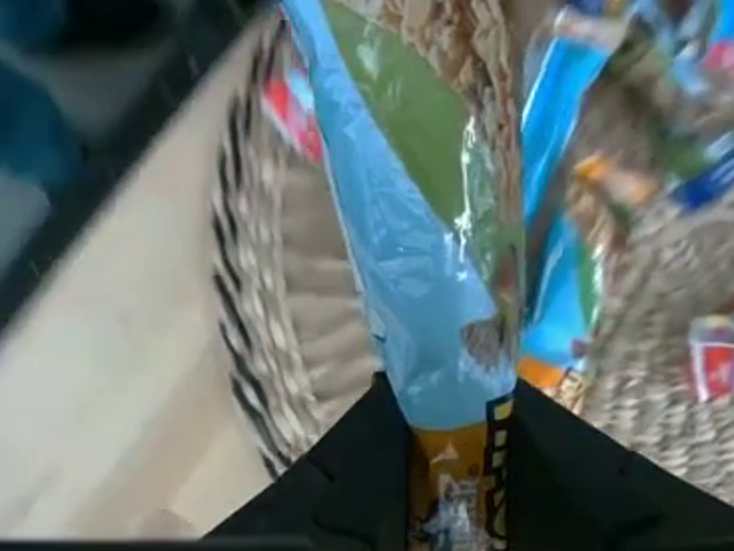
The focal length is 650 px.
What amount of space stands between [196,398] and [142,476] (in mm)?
38

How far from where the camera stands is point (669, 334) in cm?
26.1

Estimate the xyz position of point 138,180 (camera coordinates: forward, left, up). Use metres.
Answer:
(0.281, 0.096, 0.040)

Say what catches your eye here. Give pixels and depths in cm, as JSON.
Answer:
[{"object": "bar", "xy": [451, 464], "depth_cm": 8.6}]

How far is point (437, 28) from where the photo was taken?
0.07 m

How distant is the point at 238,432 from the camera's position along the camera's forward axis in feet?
0.87

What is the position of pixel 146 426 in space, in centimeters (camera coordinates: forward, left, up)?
(26.8, 9.0, -6.2)

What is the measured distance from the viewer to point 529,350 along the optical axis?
9.55 inches

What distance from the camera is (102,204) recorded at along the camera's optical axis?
0.28m

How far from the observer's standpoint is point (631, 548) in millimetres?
56

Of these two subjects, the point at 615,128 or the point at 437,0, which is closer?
the point at 437,0

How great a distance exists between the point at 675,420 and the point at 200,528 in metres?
0.20

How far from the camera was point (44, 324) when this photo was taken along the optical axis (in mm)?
275

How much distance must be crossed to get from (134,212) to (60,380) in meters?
0.08

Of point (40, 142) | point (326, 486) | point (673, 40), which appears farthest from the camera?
point (40, 142)

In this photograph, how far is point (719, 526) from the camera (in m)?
0.06

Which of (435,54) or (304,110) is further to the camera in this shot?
(304,110)

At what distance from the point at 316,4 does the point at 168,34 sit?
240mm
